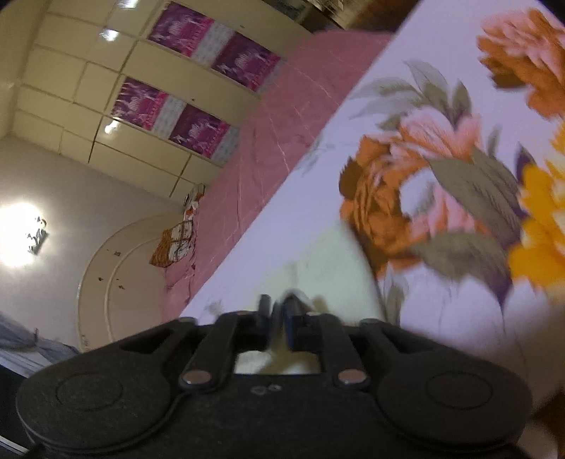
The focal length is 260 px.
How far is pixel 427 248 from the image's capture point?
0.126m

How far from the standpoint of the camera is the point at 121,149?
206.3 cm

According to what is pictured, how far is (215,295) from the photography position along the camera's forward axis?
0.343 meters

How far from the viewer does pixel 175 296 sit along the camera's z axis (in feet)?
5.098

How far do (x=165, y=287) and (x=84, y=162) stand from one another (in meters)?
1.600

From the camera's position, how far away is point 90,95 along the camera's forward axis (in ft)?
5.323

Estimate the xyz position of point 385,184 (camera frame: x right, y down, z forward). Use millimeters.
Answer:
(73, -38, 165)

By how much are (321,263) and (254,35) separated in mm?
2241

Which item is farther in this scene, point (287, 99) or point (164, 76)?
point (164, 76)

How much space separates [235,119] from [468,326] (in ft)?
7.793

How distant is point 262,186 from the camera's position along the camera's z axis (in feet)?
3.294

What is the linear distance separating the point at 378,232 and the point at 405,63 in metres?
0.158

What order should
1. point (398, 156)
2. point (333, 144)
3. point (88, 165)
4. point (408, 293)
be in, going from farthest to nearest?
point (88, 165)
point (333, 144)
point (398, 156)
point (408, 293)

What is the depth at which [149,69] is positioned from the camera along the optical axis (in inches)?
64.98

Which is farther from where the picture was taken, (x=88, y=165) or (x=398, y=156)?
(x=88, y=165)

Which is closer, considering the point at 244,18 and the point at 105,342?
the point at 105,342

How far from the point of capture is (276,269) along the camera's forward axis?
0.235m

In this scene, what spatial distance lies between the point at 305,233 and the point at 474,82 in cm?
18.5

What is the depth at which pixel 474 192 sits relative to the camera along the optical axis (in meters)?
0.108

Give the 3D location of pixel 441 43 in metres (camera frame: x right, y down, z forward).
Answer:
(0.136, -0.163, 0.138)

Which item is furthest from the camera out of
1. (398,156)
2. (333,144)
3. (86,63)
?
(86,63)

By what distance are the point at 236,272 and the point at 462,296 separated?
254 millimetres

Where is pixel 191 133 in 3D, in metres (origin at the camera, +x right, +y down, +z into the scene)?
(-0.773, -0.966, 2.139)
